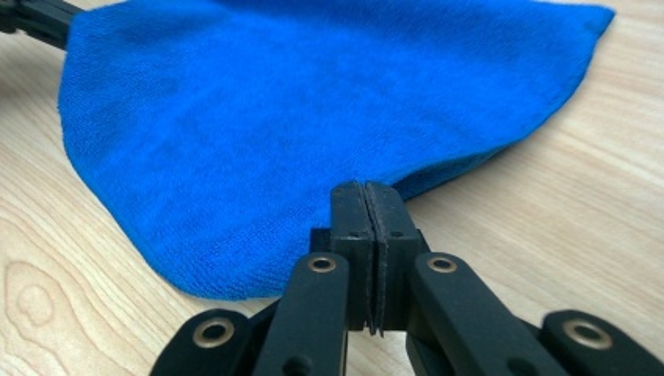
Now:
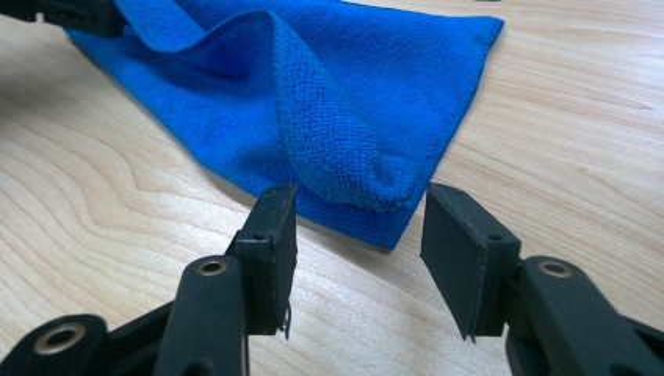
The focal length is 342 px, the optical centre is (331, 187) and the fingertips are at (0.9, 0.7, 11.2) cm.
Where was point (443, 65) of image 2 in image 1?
[549, 49]
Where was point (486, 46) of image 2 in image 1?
[596, 34]
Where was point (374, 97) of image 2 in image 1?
[470, 79]
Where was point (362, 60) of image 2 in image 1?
[461, 41]
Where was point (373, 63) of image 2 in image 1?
[472, 44]
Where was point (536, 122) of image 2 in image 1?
[648, 115]
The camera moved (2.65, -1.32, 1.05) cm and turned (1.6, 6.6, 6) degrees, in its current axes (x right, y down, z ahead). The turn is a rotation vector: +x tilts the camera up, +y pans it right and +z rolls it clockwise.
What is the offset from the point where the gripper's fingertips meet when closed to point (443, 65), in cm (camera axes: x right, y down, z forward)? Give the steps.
Same point in image 1: (549, 49)
Lens distortion: small
Without the rotation = (549, 49) rotated by (-1.6, -6.6, -6) degrees = (482, 49)
Shift in x = 482 - 443 = 39 px
Pixels from centre = 482 - 331 = 151 px
Depth = (focal length * move right - pixels from centre * move ahead) / shift = (342 * 2.65 - 151 * 1.05) / 39 = (906.3 - 158.55) / 39 = 747.75 / 39 = 19.2 cm
Right of the camera = (x - centre x) * depth / focal length = (443 - 331) * 19.2 / 342 = 6.3 cm
Down from the camera = (y - centre y) * depth / focal length = (65 - 187) * 19.2 / 342 = -6.8 cm
Offset = (right, down, depth) - fingertips = (6.3, -6.8, 19.2) - (0.9, 0.7, 11.2) = (5.4, -7.5, 8.0) cm
Between the fingers? no
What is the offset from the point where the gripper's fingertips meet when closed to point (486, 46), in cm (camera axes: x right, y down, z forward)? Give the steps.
Same point in image 1: (596, 34)
Lens distortion: small
Without the rotation = (596, 34) rotated by (-1.6, -6.6, -6) degrees = (520, 33)
Shift in x = 520 - 486 = 34 px
Pixels from centre = 520 - 331 = 189 px
Depth = (focal length * move right - pixels from centre * move ahead) / shift = (342 * 2.65 - 189 * 1.05) / 34 = (906.3 - 198.45) / 34 = 707.85 / 34 = 20.8 cm
Right of the camera = (x - centre x) * depth / focal length = (486 - 331) * 20.8 / 342 = 9.4 cm
Down from the camera = (y - centre y) * depth / focal length = (46 - 187) * 20.8 / 342 = -8.6 cm
Offset = (right, down, depth) - fingertips = (9.4, -8.6, 20.8) - (0.9, 0.7, 11.2) = (8.5, -9.3, 9.6) cm
Between the fingers? no
